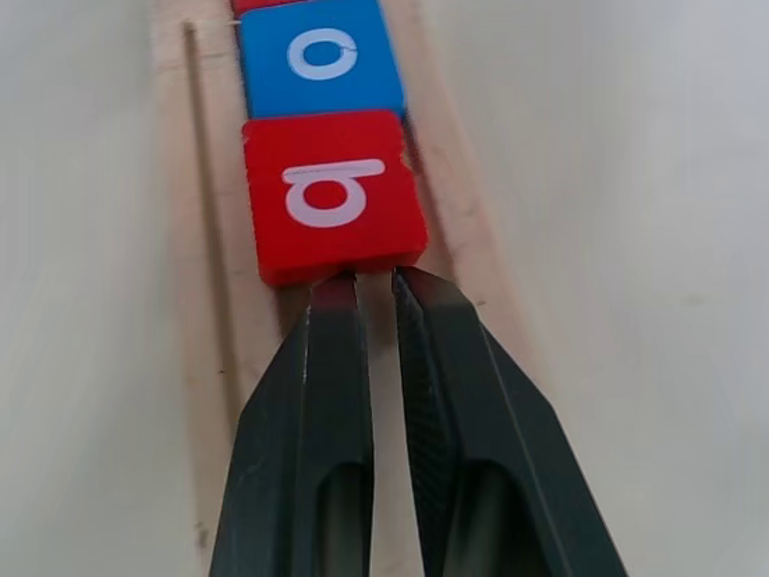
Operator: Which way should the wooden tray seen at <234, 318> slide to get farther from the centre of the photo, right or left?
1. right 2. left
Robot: 2
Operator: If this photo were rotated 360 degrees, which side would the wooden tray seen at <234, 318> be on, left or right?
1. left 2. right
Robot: 1
